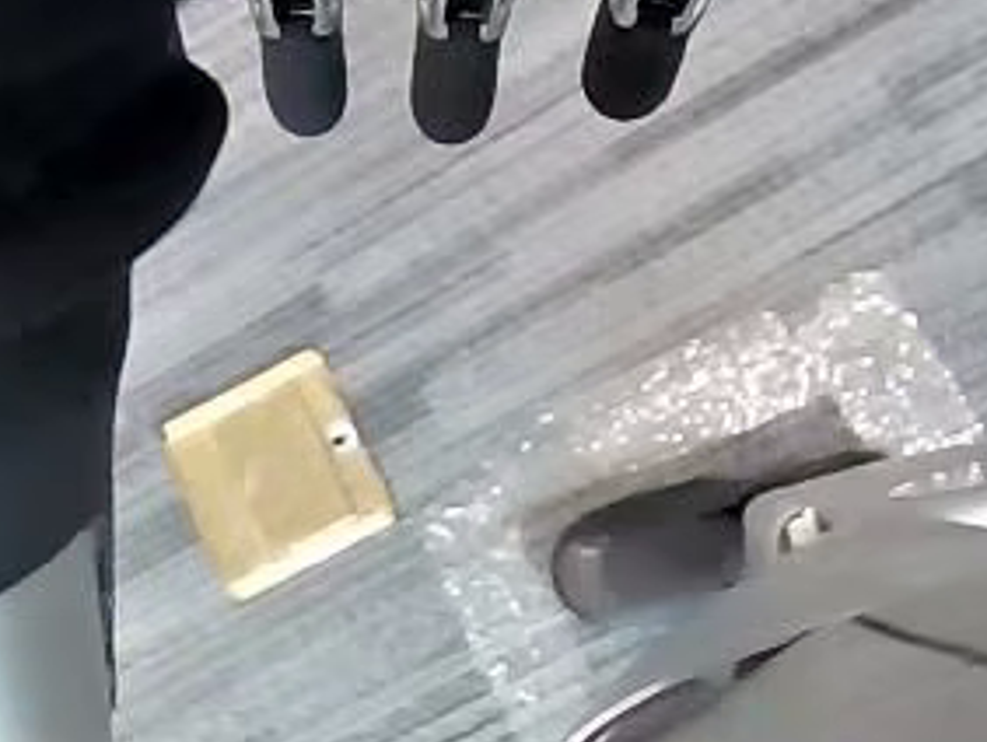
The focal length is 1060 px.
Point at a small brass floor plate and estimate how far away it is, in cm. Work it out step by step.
Pixel: (278, 481)
Opposite edges: (233, 390), (319, 562)
Span in pixels = √((319 - 233)² + (562 - 390)²) = 192 px
True span ≈ 11.2 cm
Depth = focal length × true span / span in pixels = 1060 × 11.2 / 192 = 61.8 cm
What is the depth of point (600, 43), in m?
0.171
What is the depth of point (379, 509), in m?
0.606
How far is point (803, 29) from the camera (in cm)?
58.1
